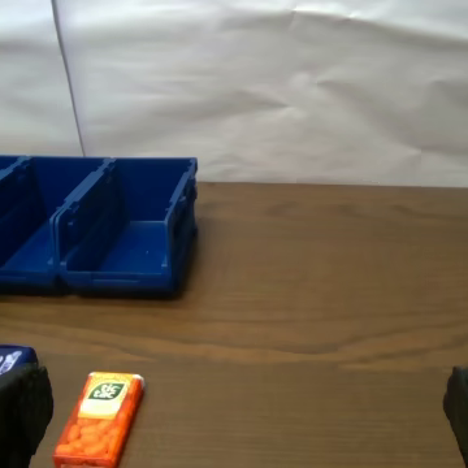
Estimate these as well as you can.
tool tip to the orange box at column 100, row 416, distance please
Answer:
0.206m.
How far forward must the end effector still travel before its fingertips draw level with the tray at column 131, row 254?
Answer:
Roughly 0.311m.
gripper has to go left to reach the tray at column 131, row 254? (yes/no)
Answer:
yes
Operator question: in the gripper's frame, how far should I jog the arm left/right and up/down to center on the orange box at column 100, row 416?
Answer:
0.097m to the left and 0.149m down.
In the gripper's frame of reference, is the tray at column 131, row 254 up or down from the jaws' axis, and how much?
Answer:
0.154m down.
